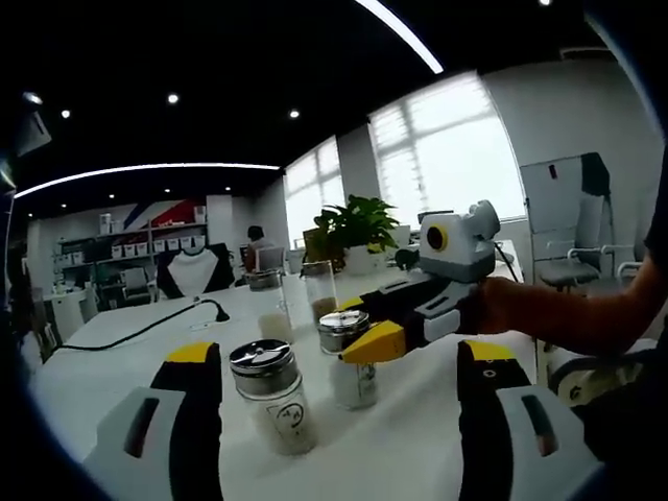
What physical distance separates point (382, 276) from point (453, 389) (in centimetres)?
69.6

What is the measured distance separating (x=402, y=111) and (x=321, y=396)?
3.006m

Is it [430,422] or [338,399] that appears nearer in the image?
[430,422]

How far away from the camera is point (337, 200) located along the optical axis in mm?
3361

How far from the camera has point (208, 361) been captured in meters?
0.077

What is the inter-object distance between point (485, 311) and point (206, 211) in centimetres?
544.2

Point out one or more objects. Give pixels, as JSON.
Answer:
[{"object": "black cable", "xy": [146, 327]}]

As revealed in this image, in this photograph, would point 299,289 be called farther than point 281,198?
No

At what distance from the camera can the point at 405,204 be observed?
8.331 ft

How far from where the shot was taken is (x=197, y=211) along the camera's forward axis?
417.6cm

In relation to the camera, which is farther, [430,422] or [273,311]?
[273,311]

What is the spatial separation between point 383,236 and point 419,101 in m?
2.244

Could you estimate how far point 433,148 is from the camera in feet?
7.120

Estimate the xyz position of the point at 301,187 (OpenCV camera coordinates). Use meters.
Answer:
(-0.758, -1.171, 4.018)

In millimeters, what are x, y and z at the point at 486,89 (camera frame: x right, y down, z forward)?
(1563, -1711, 1480)

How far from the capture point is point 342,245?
1001mm

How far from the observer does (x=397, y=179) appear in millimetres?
2580

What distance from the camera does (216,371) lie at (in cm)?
7.9
